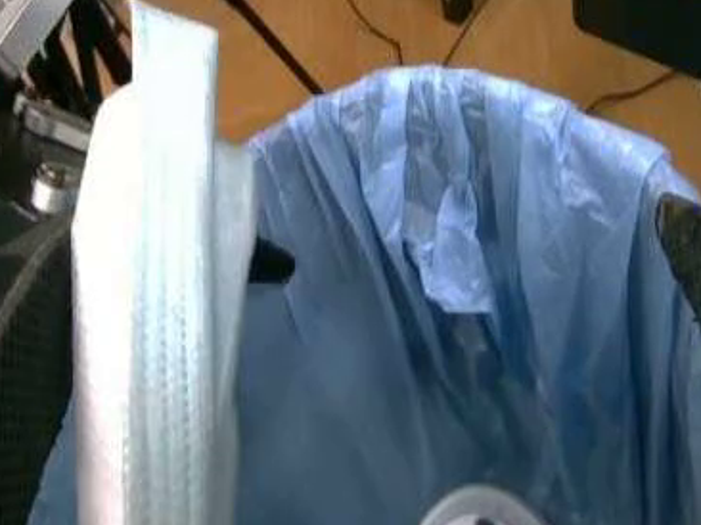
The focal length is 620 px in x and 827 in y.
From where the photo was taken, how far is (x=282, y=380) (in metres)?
0.29

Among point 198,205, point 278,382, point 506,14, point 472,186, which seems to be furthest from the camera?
point 506,14

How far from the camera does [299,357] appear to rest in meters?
0.29

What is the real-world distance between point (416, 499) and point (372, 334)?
8.1 centimetres

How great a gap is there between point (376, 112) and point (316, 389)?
4.50 inches

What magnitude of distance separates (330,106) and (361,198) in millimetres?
30

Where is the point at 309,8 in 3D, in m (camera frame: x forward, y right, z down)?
(1.609, -0.110, -0.506)

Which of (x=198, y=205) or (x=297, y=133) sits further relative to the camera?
(x=297, y=133)

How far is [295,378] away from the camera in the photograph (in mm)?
294

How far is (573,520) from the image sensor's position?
299 mm

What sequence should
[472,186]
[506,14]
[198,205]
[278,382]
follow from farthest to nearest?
[506,14] → [278,382] → [472,186] → [198,205]

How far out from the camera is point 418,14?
1.46 meters

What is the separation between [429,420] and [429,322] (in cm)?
5.1

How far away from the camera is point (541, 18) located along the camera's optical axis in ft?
4.36

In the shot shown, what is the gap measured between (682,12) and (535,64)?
43.12 inches

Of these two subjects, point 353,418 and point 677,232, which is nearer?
point 677,232

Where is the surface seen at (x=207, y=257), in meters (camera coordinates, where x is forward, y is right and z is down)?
(0.102, -0.024, -0.001)

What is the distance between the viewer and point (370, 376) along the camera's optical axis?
0.30 meters

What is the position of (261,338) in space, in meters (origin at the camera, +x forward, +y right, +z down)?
(0.285, -0.041, 0.025)

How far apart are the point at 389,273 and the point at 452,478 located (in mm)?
106

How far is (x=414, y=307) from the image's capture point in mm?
275

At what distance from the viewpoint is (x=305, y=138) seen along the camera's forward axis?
9.54 inches

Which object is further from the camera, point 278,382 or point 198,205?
point 278,382
